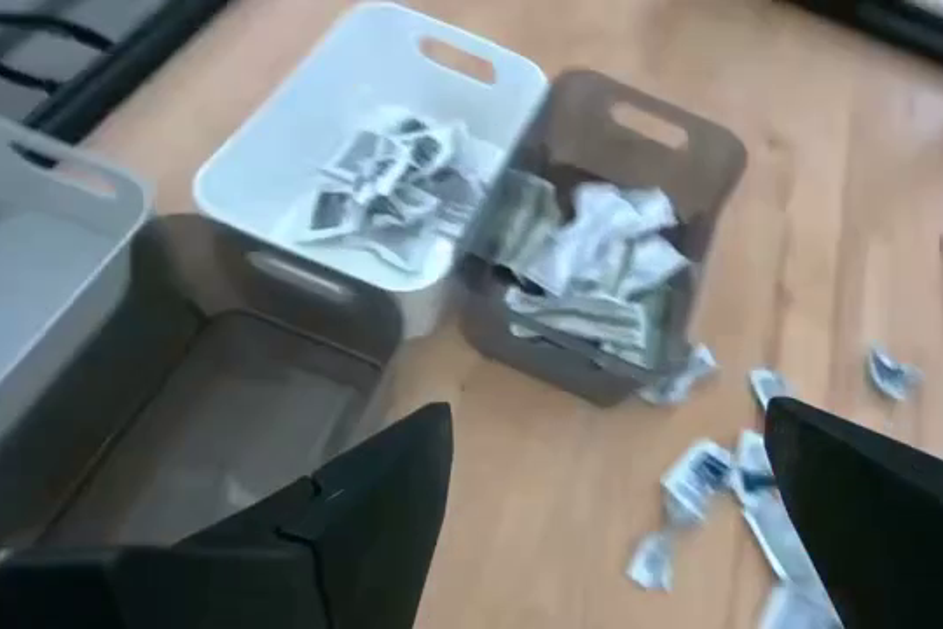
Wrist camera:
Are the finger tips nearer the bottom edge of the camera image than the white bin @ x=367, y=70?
Yes.
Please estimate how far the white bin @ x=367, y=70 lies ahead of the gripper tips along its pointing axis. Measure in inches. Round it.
Around 13in forward.
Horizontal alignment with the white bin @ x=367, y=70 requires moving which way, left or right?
I'd say left.
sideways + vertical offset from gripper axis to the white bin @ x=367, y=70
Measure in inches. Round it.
It's 6in to the left and 3in up.
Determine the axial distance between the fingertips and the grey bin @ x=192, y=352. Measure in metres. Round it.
Approx. 0.20m.
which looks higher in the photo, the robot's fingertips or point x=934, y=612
In the photo, the robot's fingertips appear higher than point x=934, y=612.
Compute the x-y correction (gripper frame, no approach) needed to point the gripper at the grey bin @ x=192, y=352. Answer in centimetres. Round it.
Move the gripper 22cm to the left and 7cm down.
